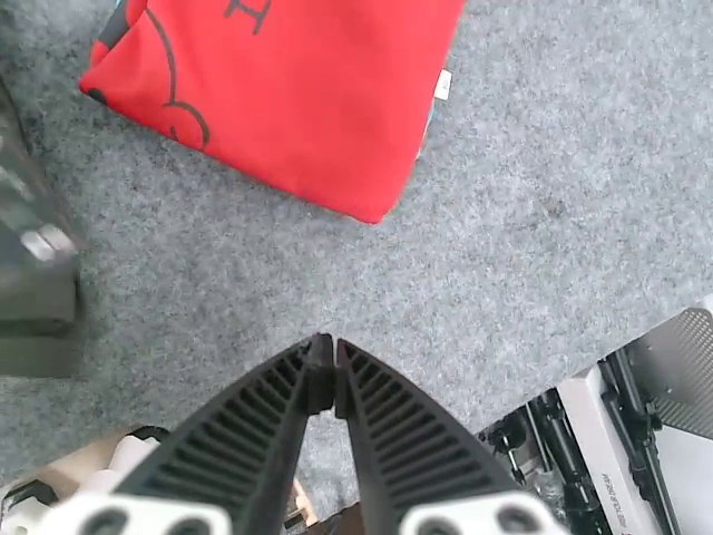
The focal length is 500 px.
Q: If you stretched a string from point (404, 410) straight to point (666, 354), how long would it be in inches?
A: 35.7 inches
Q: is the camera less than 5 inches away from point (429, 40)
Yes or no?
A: no
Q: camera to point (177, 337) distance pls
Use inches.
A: 9.7 inches
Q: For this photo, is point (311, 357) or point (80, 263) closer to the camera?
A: point (311, 357)
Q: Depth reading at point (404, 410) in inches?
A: 4.0 inches
